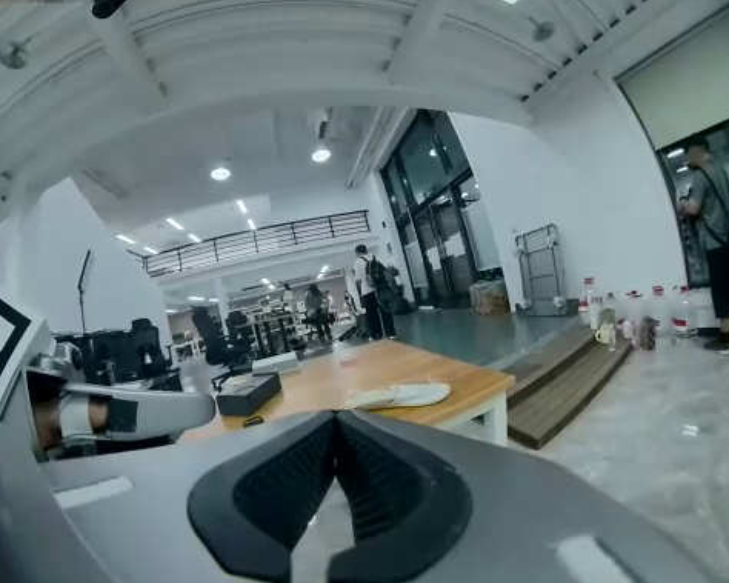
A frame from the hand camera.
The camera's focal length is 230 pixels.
From where this photo was taken, how far away is the bagged footwear at pixel (399,396), in m?
Answer:
0.56
How far back from the spot at (463,346) is the spot at (325,191) along the optical axis, in m?
Answer:
4.72
distance from camera to the spot at (495,285), in m?
Answer:
3.43
Which one is closer to the lens, the spot at (196,102) or the spot at (448,125), in this image?
Answer:
spot at (196,102)
